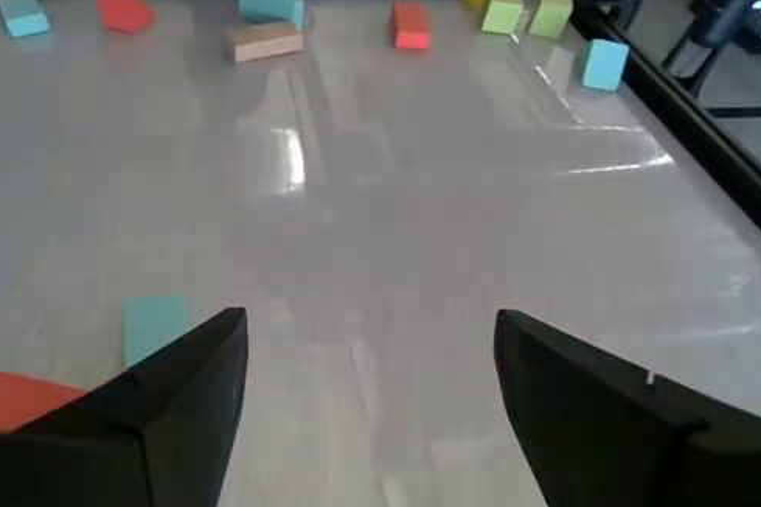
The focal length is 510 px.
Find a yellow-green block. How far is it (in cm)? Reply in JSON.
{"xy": [503, 3], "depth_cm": 47.2}
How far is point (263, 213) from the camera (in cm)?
31.4
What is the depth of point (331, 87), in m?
0.41
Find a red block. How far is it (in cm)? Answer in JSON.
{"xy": [125, 11], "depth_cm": 42.9}
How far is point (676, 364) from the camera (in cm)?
26.8
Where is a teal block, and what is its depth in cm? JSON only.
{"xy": [269, 5], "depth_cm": 44.7}
